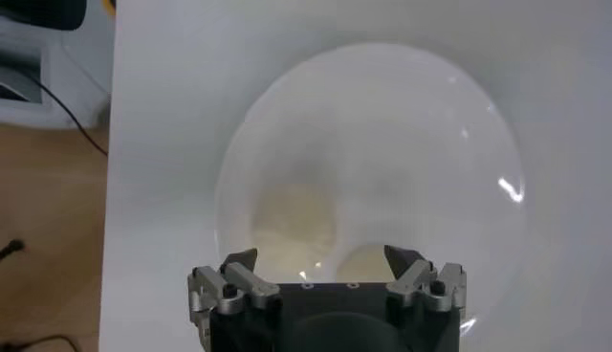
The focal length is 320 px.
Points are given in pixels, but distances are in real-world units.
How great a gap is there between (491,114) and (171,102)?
12.05 inches

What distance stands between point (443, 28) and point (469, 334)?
335 mm

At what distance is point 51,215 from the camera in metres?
0.943

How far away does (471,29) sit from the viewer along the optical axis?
32.9cm

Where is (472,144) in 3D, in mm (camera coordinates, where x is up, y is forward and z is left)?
(38, 322, -169)

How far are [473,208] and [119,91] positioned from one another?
0.364 meters

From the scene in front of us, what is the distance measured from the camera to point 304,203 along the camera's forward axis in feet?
0.999

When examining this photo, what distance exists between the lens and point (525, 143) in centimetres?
35.0

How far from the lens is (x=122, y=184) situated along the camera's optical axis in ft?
0.923

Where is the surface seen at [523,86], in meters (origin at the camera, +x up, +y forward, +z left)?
(0.105, 0.344, -0.238)

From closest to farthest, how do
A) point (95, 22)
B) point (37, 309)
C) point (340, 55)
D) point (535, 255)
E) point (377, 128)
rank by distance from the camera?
point (340, 55) < point (377, 128) < point (535, 255) < point (95, 22) < point (37, 309)

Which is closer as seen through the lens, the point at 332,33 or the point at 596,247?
the point at 332,33

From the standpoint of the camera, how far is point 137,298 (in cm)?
29.0

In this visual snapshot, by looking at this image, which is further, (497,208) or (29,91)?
(29,91)

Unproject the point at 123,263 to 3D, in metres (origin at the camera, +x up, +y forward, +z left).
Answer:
(-0.075, 0.286, 0.169)

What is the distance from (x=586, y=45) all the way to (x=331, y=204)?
1.133 feet

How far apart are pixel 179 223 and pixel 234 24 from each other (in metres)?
0.190

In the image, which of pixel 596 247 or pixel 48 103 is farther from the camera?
pixel 48 103

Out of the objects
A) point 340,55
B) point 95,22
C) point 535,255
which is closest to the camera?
point 340,55

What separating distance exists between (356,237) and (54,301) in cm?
110.1

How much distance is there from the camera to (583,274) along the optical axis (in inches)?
14.90

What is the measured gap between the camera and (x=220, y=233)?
28.6 centimetres

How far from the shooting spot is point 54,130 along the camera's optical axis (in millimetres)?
916
